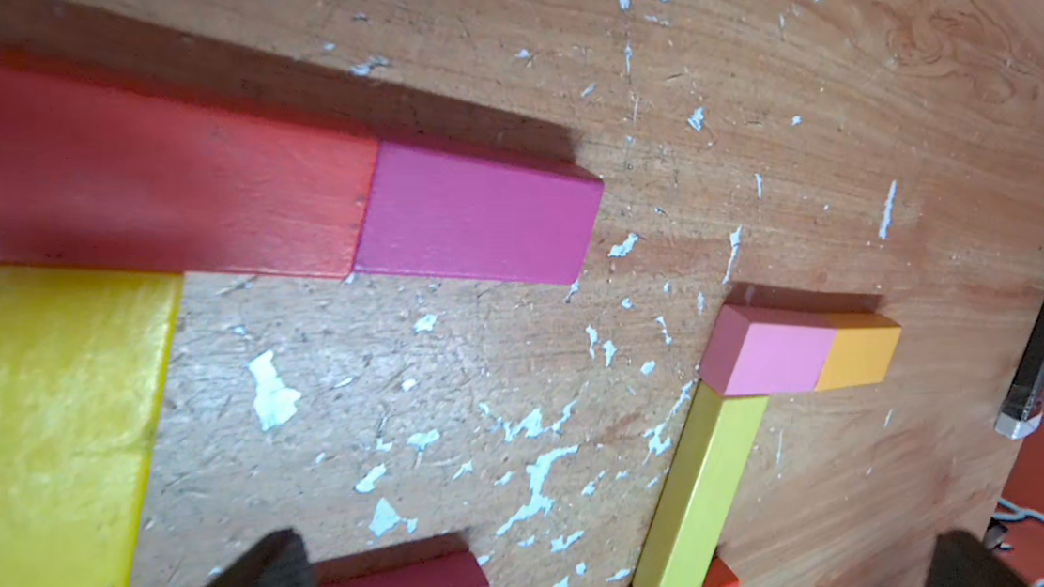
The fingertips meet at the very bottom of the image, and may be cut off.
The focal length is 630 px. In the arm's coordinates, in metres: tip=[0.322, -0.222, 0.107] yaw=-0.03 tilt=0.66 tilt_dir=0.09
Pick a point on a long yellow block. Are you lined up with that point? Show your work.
Long yellow block: pixel (64, 337)
Spot straight below the gripper: (403, 306)
Offset right in the picture: about -0.061 m
Offset up in the picture: about 0.022 m (measured in the arm's xy plane; from this camera angle, the point appears below the landing spot)
Picture right, in the arm's axes = (cos(yaw), sin(yaw)) = (cos(-0.03), sin(-0.03)) = (1.000, -0.030)
Picture up, in the arm's axes = (-sin(yaw), cos(yaw)) = (0.030, 1.000)
Move = offset right * picture right + offset up * picture up = -0.061 * (1.000, -0.030) + 0.022 * (0.030, 1.000) = (-0.060, 0.024) m
Goal = tip + move = (0.322, -0.222) + (-0.060, 0.024) = (0.262, -0.198) m
Length of the move = sqrt((-0.060)^2 + 0.024^2) = 0.065 m
Lined up (within 0.02 m)? 0.065 >= 0.02, so no
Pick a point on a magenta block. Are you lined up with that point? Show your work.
Magenta block: pixel (470, 212)
Spot straight below the gripper: (403, 306)
Offset right in the picture: about 0.013 m
Offset up in the picture: about 0.025 m
Picture right, in the arm's axes = (cos(yaw), sin(yaw)) = (cos(-0.03), sin(-0.03)) = (1.000, -0.030)
Picture up, in the arm's axes = (-sin(yaw), cos(yaw)) = (0.030, 1.000)
Move = offset right * picture right + offset up * picture up = 0.013 * (1.000, -0.030) + 0.025 * (0.030, 1.000) = (0.014, 0.025) m
Goal = tip + move = (0.322, -0.222) + (0.014, 0.025) = (0.336, -0.197) m
Length of the move = sqrt(0.014^2 + 0.025^2) = 0.029 m
Lined up (within 0.02 m)? 0.029 >= 0.02, so no
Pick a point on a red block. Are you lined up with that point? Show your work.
Red block: pixel (108, 169)
Spot straight below the gripper: (403, 306)
Offset right in the picture: about -0.048 m
Offset up in the picture: about 0.049 m
Picture right, in the arm's axes = (cos(yaw), sin(yaw)) = (cos(-0.03), sin(-0.03)) = (1.000, -0.030)
Picture up, in the arm's axes = (-sin(yaw), cos(yaw)) = (0.030, 1.000)
Move = offset right * picture right + offset up * picture up = -0.048 * (1.000, -0.030) + 0.049 * (0.030, 1.000) = (-0.047, 0.050) m
Goal = tip + move = (0.322, -0.222) + (-0.047, 0.050) = (0.275, -0.172) m
Length of the move = sqrt((-0.047)^2 + 0.050^2) = 0.069 m
Lined up (within 0.02 m)? 0.069 >= 0.02, so no
